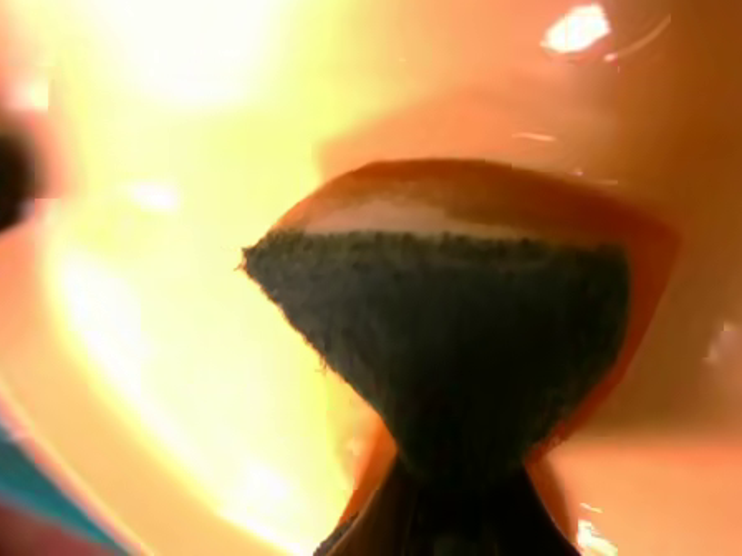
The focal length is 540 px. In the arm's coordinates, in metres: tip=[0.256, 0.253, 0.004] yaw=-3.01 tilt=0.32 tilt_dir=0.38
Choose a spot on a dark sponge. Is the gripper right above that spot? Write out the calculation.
Dark sponge: pixel (464, 325)
Going straight down, the gripper lands at: (475, 398)
Error right in the picture: about 0.003 m
Error up in the picture: about 0.029 m
Picture right, in the arm's axes = (cos(yaw), sin(yaw)) = (cos(-3.01), sin(-3.01)) = (-0.991, -0.131)
Picture up, in the arm's axes = (-sin(yaw), cos(yaw)) = (0.131, -0.991)
Move = error right * picture right + error up * picture up = 0.003 * (-0.991, -0.131) + 0.029 * (0.131, -0.991) = (0.001, -0.029) m
Target = tip + move = (0.256, 0.253) + (0.001, -0.029) = (0.257, 0.224) m
Distance to move = sqrt(0.001^2 + (-0.029)^2) = 0.029 m
Lined up (within 0.02 m)? 0.029 >= 0.02, so no
